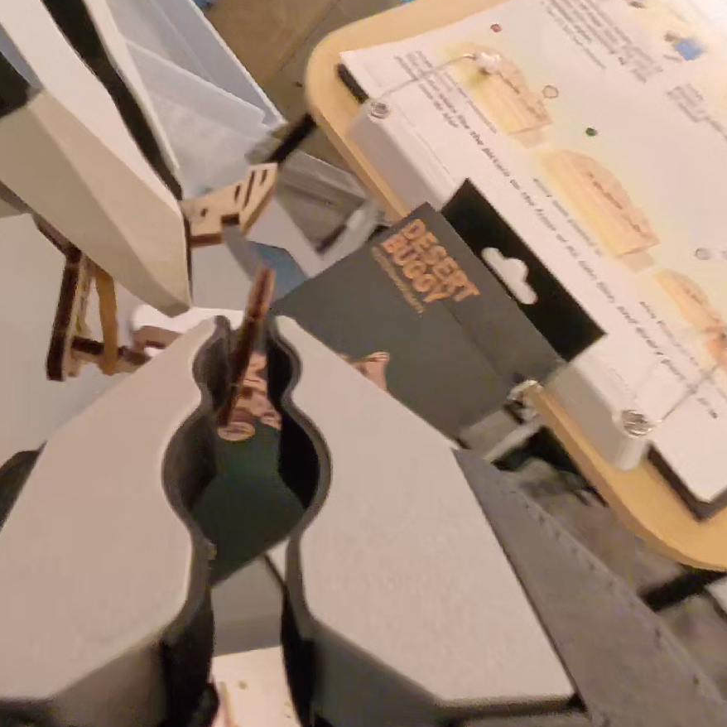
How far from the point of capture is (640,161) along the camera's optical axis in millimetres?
390

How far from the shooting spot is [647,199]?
0.381 meters

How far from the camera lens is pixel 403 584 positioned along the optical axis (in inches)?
3.00

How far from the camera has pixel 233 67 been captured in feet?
1.789

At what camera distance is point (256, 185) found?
146mm

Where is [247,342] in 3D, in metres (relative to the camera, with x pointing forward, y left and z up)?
(0.127, 0.024, 0.004)

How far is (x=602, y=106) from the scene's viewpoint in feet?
1.323

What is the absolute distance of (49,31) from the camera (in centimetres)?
9.7

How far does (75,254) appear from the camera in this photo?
0.426ft

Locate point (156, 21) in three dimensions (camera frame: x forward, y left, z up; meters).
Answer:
(0.579, 0.189, 0.303)

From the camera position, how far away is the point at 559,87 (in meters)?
0.405

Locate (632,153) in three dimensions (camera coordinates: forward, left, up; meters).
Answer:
(0.392, -0.137, 0.111)
